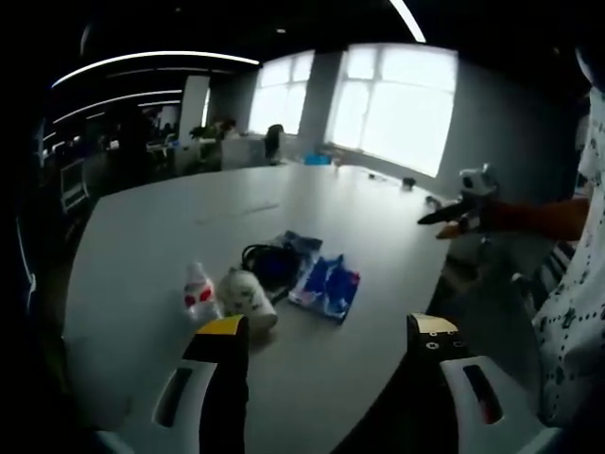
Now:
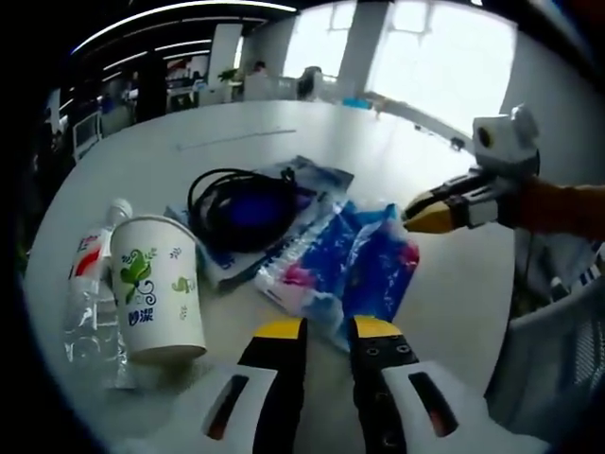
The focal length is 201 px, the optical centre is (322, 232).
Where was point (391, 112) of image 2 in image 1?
[349, 163]
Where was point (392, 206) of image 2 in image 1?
[342, 255]
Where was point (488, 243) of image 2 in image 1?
[417, 264]
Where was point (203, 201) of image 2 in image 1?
[248, 264]
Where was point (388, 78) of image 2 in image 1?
[345, 128]
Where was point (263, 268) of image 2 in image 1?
[290, 291]
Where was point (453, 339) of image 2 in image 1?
[385, 314]
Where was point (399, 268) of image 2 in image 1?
[349, 285]
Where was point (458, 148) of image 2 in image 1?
[410, 186]
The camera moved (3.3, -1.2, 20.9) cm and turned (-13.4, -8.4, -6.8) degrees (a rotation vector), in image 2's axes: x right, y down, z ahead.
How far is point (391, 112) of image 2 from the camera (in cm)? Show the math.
Same point in image 1: (349, 163)
Lens distortion: too large to triangulate
Estimated depth ≈ 208.8 cm
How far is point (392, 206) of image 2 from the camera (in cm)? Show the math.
Same point in image 1: (342, 255)
Lens distortion: small
Without the rotation = (342, 255) rotated by (13.4, 8.4, 6.8) degrees = (372, 212)
Parallax in x = 372 - 392 = -20 px
Pixels from centre = 372 - 322 = 50 px
Depth = (focal length * move right - pixels from centre * move ahead) / parallax = (201 * 3.3 - 50 * 20.9) / (-20) = (663.3 - 1045) / (-20) = -381.7 / (-20) = 19.1 cm
